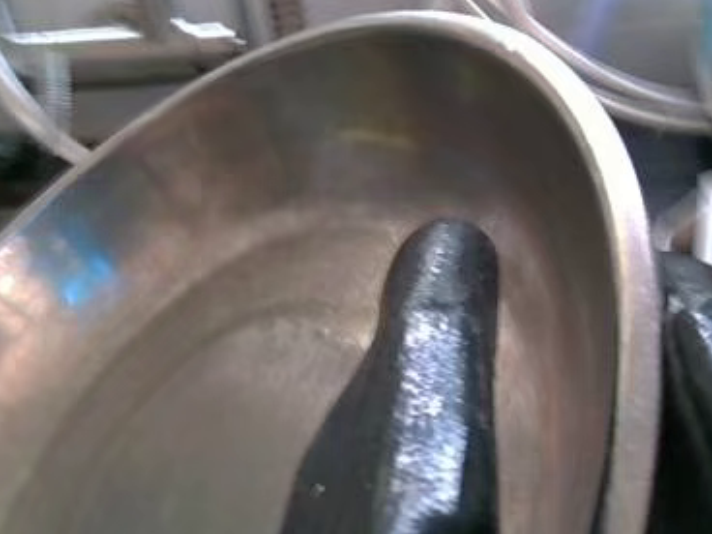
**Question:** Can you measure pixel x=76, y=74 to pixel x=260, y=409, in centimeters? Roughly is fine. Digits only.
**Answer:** 30

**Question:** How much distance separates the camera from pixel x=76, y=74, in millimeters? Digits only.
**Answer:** 410

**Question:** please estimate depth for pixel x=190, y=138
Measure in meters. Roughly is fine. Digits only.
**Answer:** 0.20

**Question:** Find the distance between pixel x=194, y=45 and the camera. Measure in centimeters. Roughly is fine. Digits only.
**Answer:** 40

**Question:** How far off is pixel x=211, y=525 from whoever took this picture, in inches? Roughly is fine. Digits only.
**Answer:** 6

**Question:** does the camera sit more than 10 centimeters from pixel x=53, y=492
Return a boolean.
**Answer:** True

